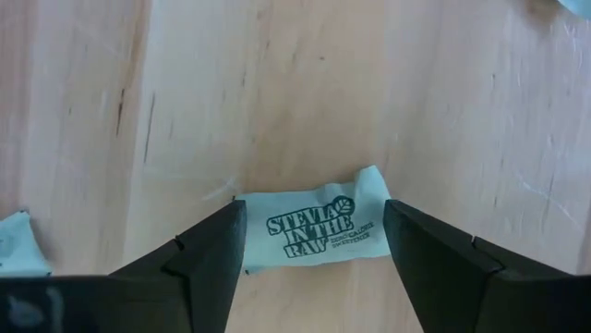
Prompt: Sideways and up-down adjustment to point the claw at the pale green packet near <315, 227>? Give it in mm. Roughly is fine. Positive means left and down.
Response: 2, 5

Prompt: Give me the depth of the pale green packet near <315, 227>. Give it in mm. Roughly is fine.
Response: 111

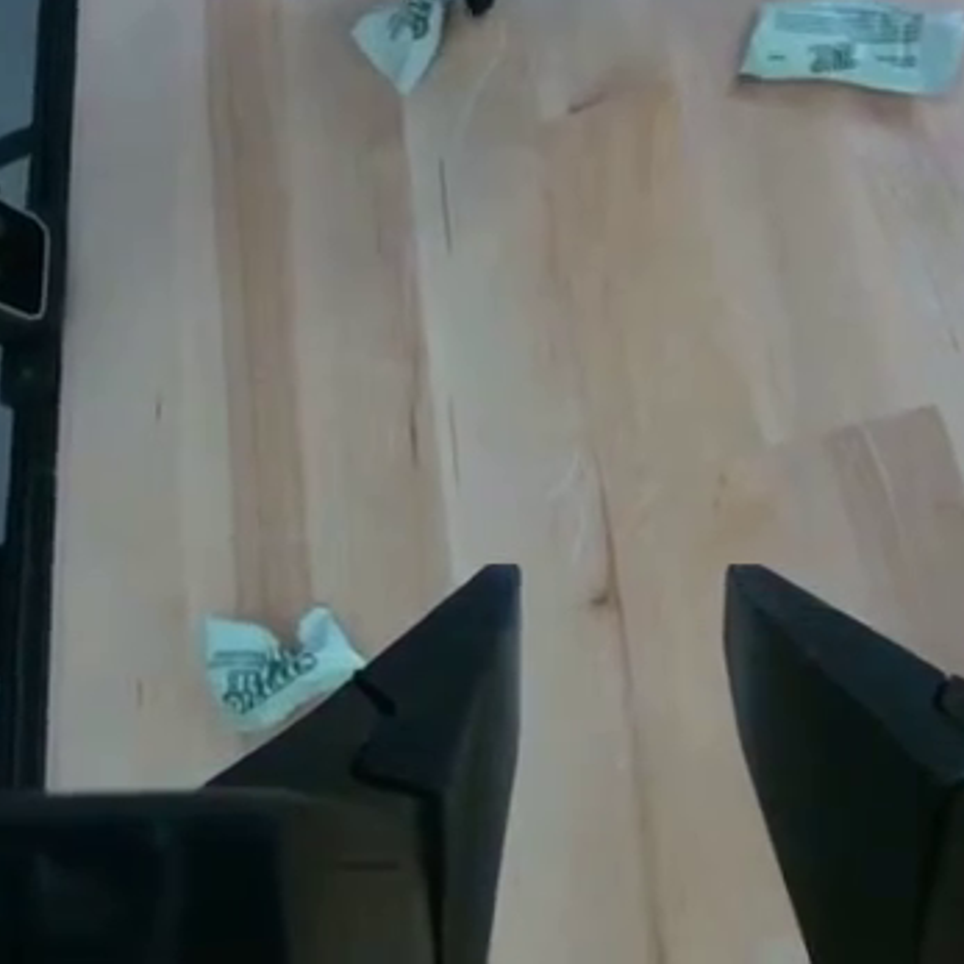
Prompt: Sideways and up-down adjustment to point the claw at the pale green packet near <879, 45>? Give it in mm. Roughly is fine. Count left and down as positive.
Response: -80, -76

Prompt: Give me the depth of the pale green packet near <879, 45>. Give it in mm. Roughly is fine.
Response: 253

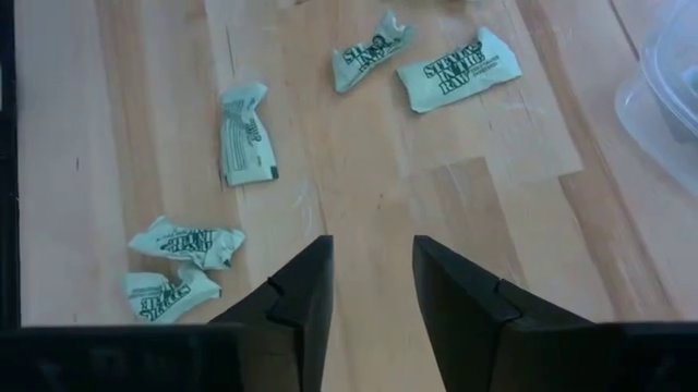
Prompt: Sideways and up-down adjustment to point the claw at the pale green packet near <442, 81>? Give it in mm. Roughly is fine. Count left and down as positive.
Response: -40, -46

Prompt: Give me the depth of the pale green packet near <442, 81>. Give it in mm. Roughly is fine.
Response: 187

